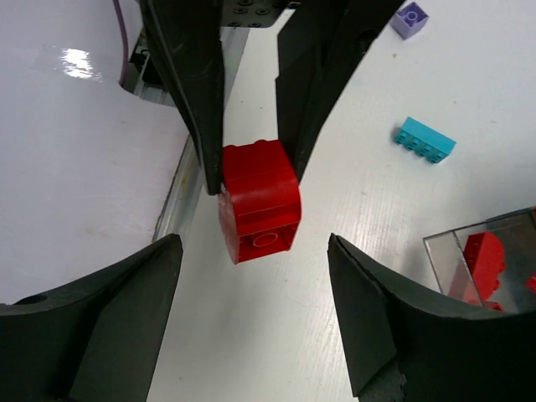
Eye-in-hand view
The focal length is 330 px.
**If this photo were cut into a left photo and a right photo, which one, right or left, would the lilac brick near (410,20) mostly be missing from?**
left

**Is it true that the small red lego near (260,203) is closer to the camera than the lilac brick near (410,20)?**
yes

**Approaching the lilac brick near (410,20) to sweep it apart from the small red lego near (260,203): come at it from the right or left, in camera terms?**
left

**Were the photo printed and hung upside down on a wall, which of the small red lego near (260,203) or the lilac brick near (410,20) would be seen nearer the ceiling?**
the small red lego

